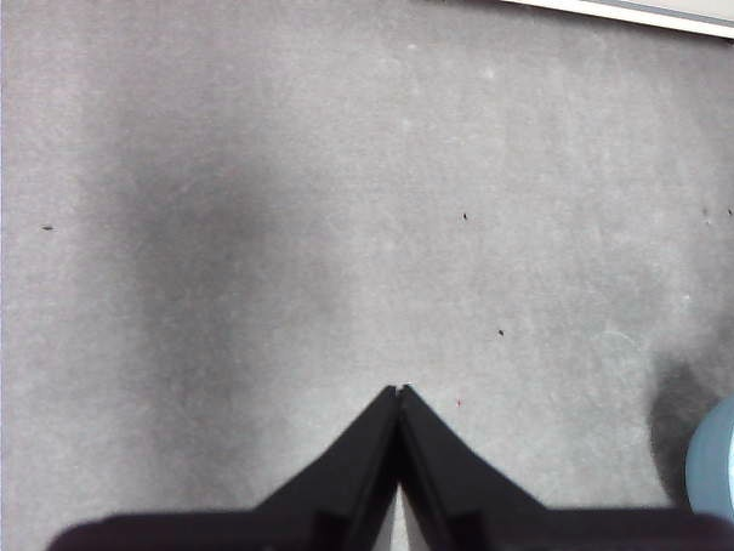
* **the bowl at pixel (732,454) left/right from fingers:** Right: 7 in.
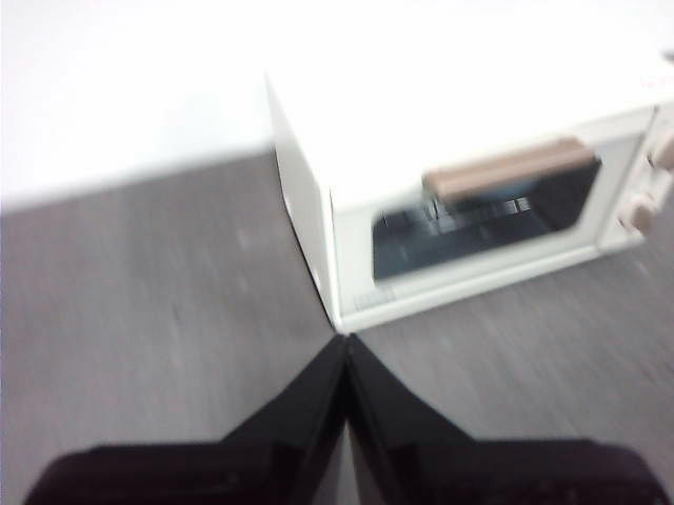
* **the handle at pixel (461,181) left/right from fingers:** Right: 3 in.
